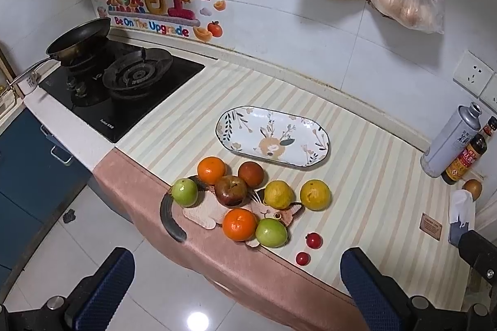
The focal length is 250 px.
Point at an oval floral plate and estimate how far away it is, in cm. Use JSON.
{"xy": [300, 159], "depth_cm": 57.8}
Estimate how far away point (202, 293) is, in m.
1.143
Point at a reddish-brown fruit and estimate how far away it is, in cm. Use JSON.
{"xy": [251, 174], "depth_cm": 51.7}
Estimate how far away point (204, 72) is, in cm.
78.0
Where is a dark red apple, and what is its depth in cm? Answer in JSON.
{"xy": [231, 190], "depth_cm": 48.8}
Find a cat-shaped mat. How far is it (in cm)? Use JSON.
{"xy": [210, 211], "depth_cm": 52.4}
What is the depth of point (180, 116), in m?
0.673
